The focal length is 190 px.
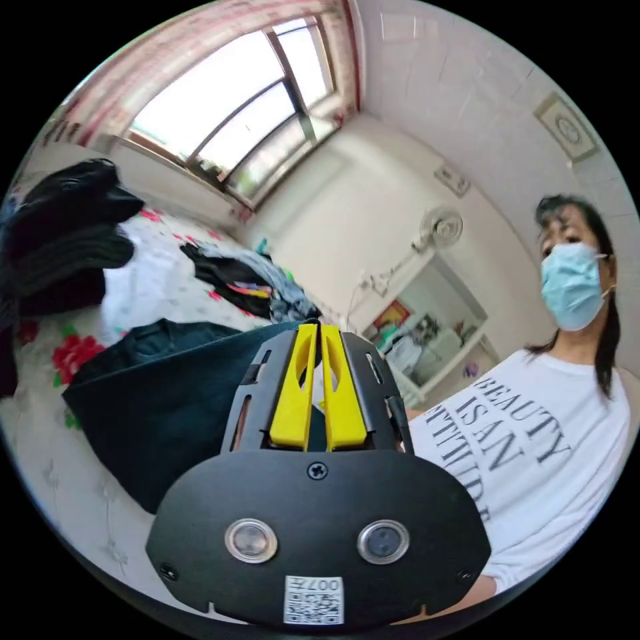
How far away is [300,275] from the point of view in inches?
88.96

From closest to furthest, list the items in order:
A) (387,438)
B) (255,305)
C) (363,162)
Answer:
(387,438), (255,305), (363,162)

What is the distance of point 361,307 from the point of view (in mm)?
2340

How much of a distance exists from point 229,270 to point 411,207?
7.267 feet

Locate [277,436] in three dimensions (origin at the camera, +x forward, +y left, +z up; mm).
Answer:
(61, 16, -40)

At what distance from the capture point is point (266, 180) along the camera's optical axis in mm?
1830

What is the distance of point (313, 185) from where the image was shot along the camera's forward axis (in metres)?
1.92

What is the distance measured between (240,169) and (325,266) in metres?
1.67

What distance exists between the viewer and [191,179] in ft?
3.72

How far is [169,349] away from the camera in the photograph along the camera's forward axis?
1.345ft

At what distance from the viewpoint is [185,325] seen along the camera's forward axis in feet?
1.69

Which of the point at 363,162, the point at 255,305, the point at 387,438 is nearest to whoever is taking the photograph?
the point at 387,438

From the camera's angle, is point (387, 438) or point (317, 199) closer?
point (387, 438)

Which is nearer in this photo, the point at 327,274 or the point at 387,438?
the point at 387,438

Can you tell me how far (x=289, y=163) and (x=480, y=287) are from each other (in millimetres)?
3110

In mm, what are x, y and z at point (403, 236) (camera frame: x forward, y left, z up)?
(2042, -1015, 1105)

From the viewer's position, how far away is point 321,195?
194.9cm

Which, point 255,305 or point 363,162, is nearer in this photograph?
point 255,305

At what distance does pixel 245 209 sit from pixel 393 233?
1.81m

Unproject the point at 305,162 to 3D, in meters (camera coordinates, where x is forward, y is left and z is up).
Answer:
(1.809, 0.206, 2.035)

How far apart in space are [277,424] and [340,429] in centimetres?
2.4

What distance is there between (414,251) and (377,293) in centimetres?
72.7

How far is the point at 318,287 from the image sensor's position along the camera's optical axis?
2.30m
